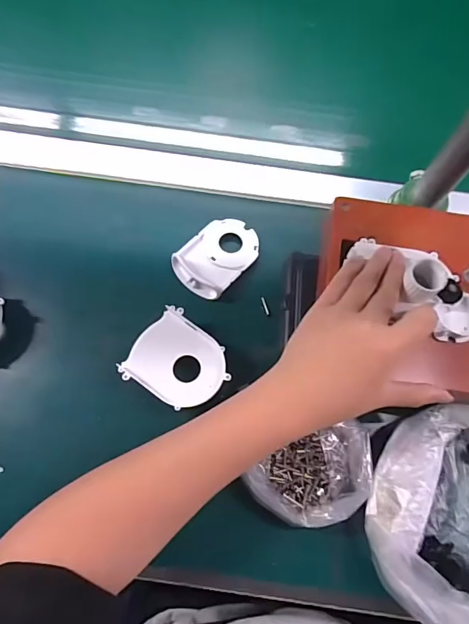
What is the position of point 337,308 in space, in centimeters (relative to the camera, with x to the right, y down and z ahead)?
(7.3, -0.3, 29.0)

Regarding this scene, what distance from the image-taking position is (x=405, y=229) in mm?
342

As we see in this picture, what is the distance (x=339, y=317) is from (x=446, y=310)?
3.74 inches

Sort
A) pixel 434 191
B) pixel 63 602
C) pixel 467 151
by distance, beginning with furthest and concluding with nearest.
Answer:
pixel 434 191, pixel 467 151, pixel 63 602

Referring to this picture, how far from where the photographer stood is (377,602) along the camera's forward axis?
31.2 cm

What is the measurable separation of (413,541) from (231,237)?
0.30 m

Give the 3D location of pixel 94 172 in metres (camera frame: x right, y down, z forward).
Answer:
(-0.160, -0.160, 0.472)

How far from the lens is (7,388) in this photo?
1.186ft

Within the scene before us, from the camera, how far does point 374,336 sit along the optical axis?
0.28m

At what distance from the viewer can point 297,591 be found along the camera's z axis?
32.3cm

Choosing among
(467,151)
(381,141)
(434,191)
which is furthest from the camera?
(381,141)

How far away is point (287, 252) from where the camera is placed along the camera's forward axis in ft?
1.31

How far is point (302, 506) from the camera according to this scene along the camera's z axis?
12.51 inches

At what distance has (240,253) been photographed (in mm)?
399

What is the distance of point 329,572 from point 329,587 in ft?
0.04

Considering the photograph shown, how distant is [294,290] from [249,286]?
4.5 cm

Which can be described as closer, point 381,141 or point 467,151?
point 467,151

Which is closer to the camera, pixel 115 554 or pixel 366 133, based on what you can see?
pixel 115 554

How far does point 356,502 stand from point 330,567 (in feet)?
0.19

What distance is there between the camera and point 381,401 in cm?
27.9

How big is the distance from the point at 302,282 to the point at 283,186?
138 mm

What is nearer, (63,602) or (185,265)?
(63,602)

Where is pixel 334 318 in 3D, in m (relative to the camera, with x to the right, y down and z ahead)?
(0.070, 0.004, 0.286)
